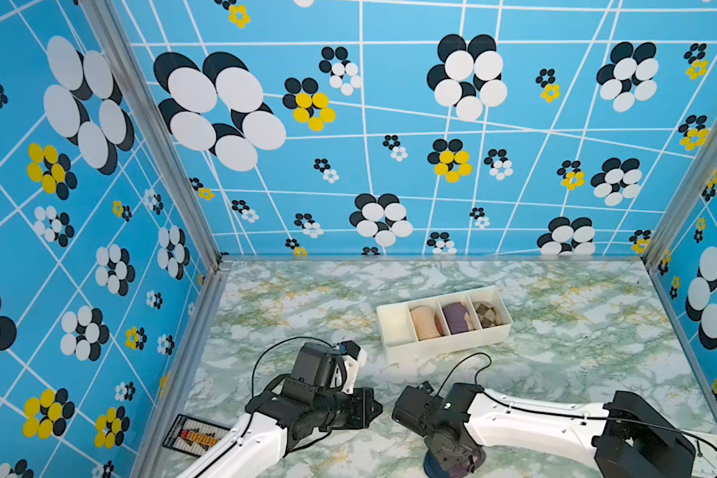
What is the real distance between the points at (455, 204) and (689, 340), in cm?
65.5
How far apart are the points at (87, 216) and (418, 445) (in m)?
0.73
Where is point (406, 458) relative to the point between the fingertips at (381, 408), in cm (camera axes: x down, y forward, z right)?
10.9, 5.0, 4.7
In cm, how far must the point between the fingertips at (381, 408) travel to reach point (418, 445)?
12.9
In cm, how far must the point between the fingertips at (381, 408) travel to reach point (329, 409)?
15.4
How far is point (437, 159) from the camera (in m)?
1.05
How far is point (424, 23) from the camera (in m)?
0.83
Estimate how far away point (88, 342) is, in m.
0.79
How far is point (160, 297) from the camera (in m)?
1.02
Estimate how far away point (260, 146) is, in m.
1.01
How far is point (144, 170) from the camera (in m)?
0.95
